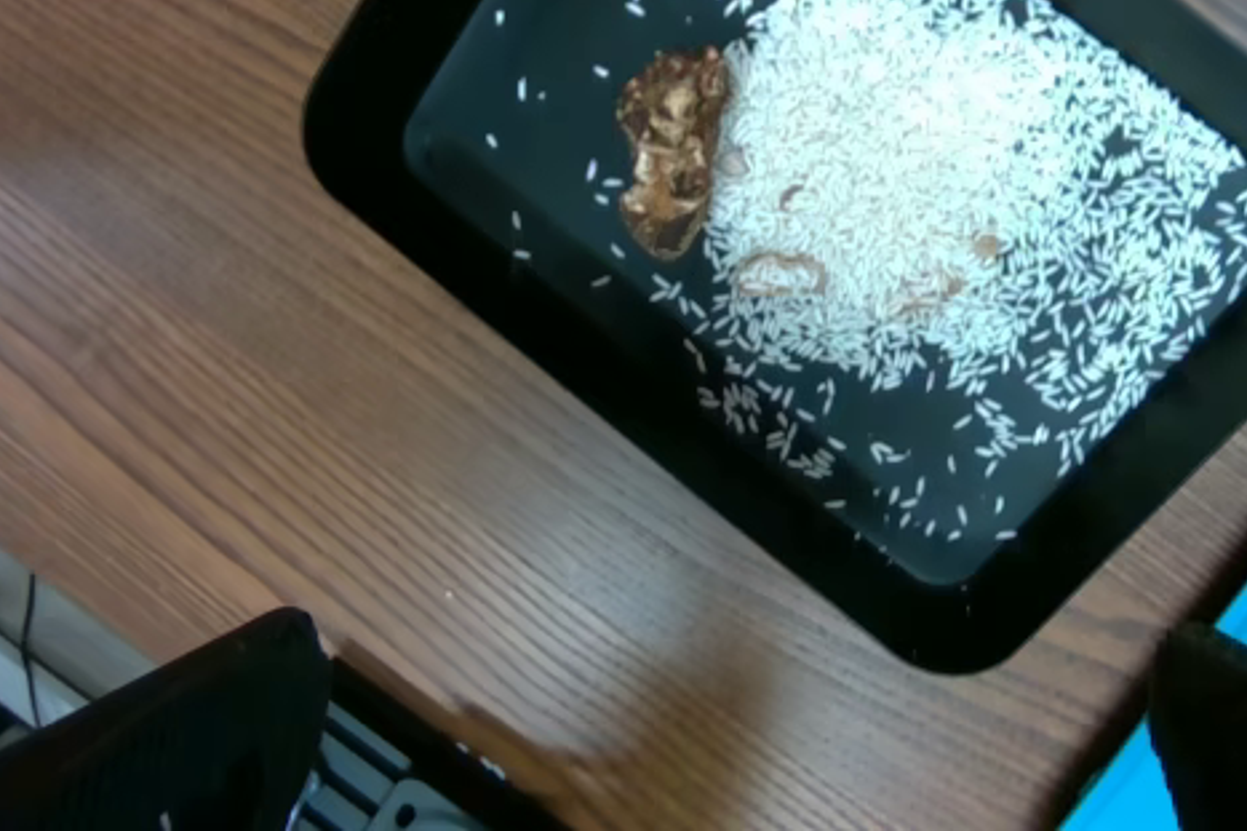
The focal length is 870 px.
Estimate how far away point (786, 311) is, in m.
0.283
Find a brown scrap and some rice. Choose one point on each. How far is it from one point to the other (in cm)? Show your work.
Brown scrap: at (668, 145), depth ~ 25.8 cm
Rice: at (957, 188), depth ~ 26.6 cm
Difference across the image ~ 8.8 cm
Depth difference = 26.6 - 25.8 = 0.8 cm
Distance = sqrt(difference across the image**2 + depth difference**2) = sqrt(8.8**2 + 0.8**2) = 8.8 cm
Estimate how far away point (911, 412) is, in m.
0.283
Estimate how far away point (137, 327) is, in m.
0.335
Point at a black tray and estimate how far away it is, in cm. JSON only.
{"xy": [356, 124], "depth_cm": 27.7}
